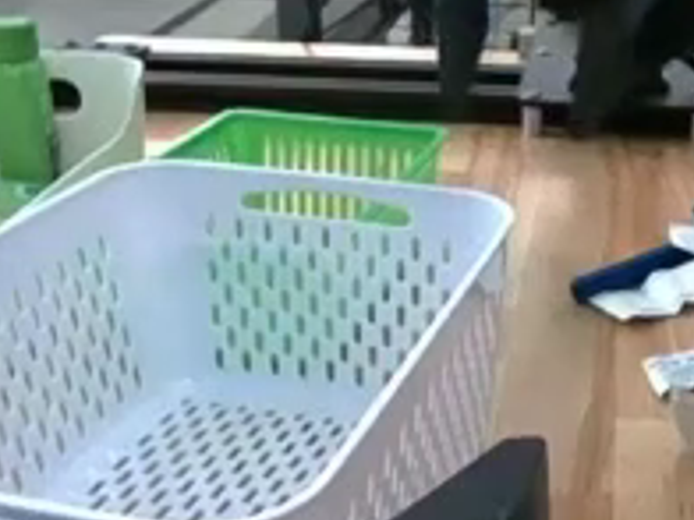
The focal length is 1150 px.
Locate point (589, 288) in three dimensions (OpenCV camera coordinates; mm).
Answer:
(103, 12, 479)

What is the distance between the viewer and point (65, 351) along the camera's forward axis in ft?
1.350

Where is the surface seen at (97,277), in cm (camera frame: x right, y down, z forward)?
(-8.1, 0.7, 42.4)

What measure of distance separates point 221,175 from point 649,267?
193 mm

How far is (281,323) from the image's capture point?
1.439ft

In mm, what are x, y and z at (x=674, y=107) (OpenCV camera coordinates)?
(199, -94, 681)

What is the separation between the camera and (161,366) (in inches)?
17.38

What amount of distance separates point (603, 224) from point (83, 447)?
27.1cm

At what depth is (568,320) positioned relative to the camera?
465 millimetres

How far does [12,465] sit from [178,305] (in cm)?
8.8

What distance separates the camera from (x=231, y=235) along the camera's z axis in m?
0.438

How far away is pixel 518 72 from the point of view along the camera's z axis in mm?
723

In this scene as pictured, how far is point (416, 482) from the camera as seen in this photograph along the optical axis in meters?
0.321

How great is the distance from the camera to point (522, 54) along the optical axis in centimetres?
73.1

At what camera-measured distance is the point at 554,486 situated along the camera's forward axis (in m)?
0.350
